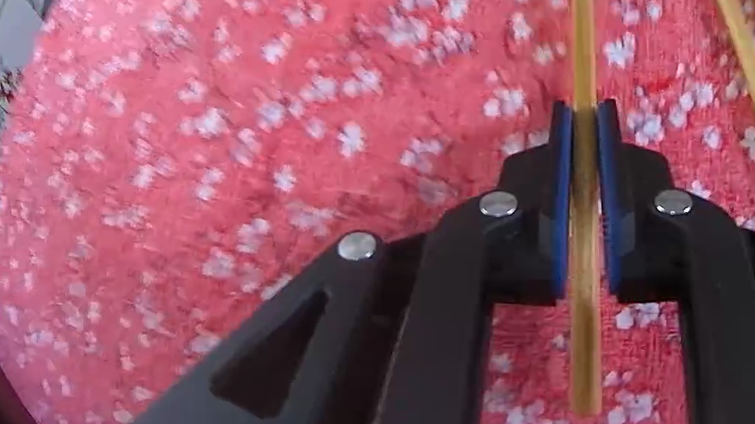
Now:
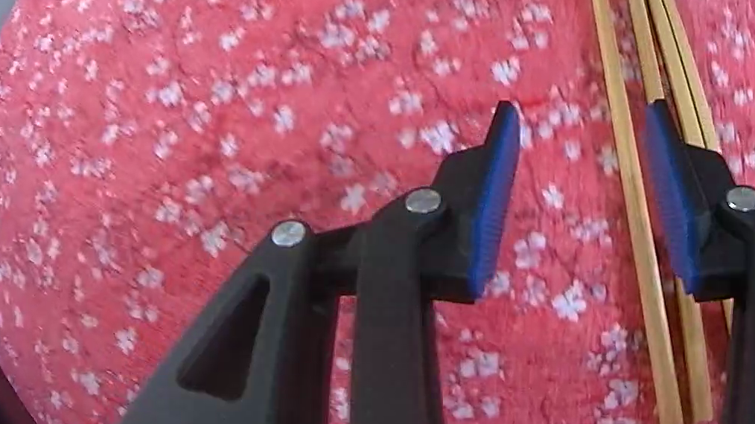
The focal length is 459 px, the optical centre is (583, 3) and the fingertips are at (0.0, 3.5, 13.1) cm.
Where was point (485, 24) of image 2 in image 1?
out of view
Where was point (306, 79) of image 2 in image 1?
[374, 88]
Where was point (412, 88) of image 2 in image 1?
[510, 83]
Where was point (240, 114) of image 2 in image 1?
[295, 139]
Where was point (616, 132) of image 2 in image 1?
out of view
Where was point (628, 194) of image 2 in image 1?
out of view
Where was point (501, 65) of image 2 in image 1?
[614, 45]
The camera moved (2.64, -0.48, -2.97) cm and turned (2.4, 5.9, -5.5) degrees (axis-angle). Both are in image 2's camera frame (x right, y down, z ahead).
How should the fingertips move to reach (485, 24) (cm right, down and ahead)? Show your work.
Same point in image 1: out of view, so can't triangulate
Estimated depth ≈ 19.8 cm
Right of the camera = (x − centre x) × depth / focal length = (485 − 583) × 19.8 / 459 = -4.2 cm
Down from the camera = (y − centre y) × depth / focal length = (24 − 3) × 19.8 / 459 = 0.9 cm
Offset = (right, down, depth) − fingertips = (-4.2, 0.9, 19.8) − (0.0, 3.5, 13.1) = (-4.2, -2.6, 6.7) cm
Would the fingertips close on that exact spot? no
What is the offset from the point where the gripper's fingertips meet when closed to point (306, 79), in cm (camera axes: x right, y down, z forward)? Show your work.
Same point in image 1: (374, 88)
Lens distortion: too large to triangulate
Estimated depth ≈ 16.1 cm
Right of the camera ≈ -11.3 cm
Down from the camera ≈ 3.1 cm
Offset = (right, down, depth) − fingertips = (-11.3, 3.1, 16.1) − (0.0, 3.5, 13.1) = (-11.3, -0.4, 3.0) cm
Would the fingertips close on that exact spot? no
